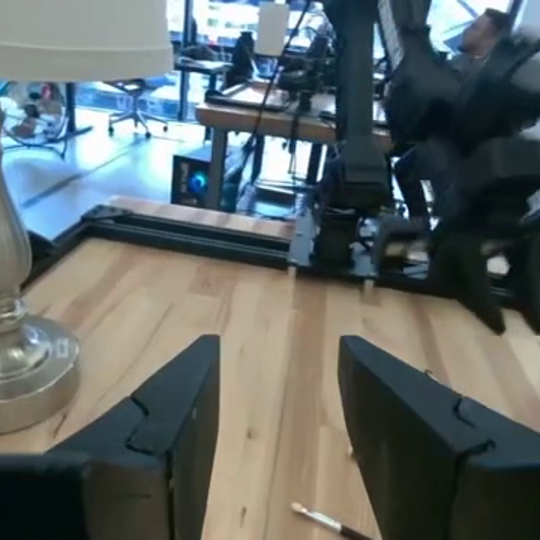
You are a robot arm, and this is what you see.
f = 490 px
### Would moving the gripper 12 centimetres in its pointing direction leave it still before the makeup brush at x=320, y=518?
yes

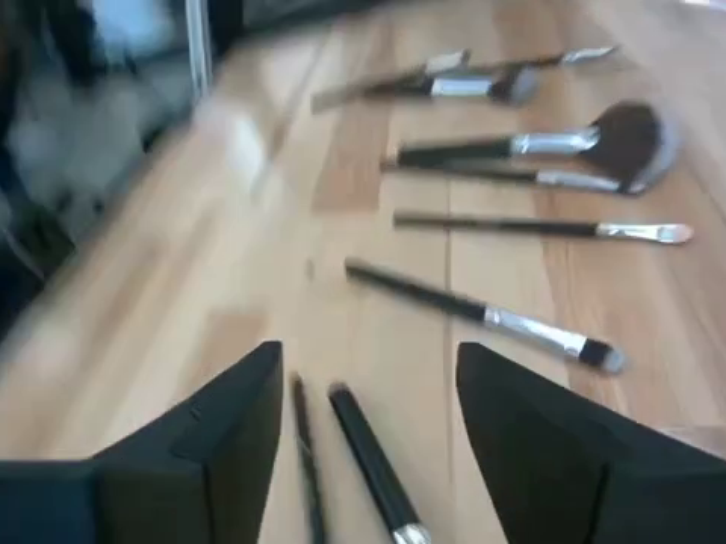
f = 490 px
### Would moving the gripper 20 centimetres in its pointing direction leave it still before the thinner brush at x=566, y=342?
no

